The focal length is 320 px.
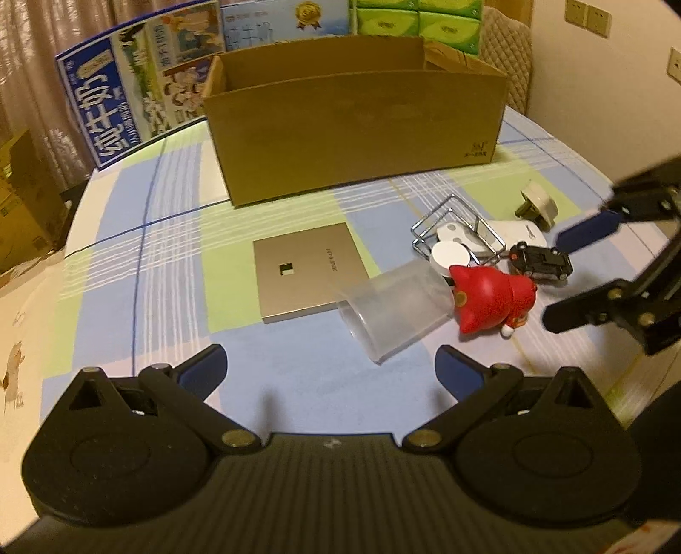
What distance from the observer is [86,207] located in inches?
14.00

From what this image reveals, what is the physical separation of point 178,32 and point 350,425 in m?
0.561

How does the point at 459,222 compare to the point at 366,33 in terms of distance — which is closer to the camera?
the point at 459,222

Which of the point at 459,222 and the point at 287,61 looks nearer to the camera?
the point at 459,222

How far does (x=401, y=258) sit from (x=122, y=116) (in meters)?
0.478

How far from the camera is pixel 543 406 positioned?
0.062 m

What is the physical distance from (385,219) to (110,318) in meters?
0.286

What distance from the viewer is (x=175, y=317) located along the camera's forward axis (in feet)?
0.796

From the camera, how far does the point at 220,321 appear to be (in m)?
0.239

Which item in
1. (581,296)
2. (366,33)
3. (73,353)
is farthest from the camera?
(366,33)

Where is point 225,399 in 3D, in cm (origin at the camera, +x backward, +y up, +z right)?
(-19.7, -8.9, -7.4)

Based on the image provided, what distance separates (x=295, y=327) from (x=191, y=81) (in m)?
0.459

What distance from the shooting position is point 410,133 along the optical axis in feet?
1.021

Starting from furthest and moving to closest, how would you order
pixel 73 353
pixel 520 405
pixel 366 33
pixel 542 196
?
1. pixel 366 33
2. pixel 542 196
3. pixel 73 353
4. pixel 520 405

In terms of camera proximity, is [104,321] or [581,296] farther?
[104,321]

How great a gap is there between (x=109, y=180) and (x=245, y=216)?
0.282m

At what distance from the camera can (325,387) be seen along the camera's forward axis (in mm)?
202

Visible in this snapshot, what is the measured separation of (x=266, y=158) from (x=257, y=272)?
11.6cm

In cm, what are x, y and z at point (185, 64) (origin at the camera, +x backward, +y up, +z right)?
(-39.8, 33.6, -24.2)

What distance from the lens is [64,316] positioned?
0.242m

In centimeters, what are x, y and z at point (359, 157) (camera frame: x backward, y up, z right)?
(-32.2, 11.9, 2.8)

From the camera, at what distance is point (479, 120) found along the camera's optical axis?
31.4 cm

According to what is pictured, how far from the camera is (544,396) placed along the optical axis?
67 mm
